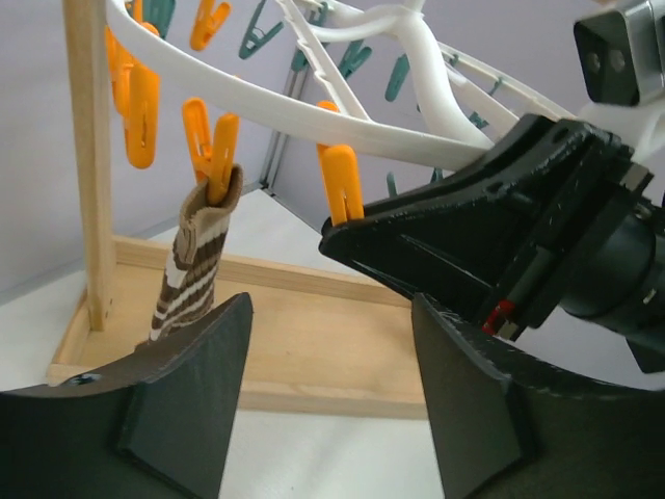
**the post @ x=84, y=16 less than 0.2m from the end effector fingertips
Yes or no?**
no

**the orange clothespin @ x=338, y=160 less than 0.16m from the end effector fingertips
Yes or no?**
yes

